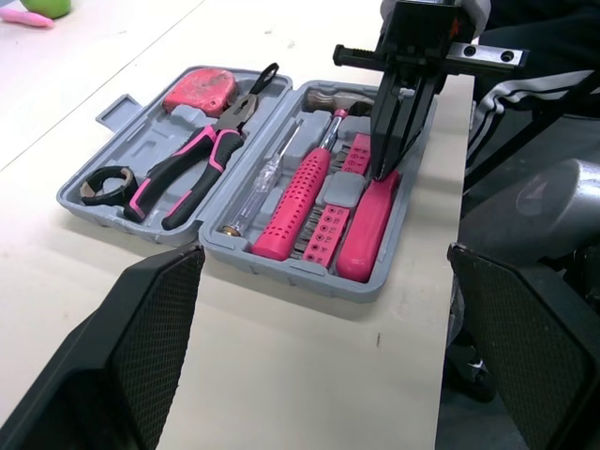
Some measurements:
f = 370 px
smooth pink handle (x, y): (370, 224)
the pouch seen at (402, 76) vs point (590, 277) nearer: Not found
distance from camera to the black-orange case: Not in the image
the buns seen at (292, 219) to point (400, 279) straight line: Not in this picture
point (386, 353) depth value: 0.19 metres
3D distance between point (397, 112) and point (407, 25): 0.05 metres
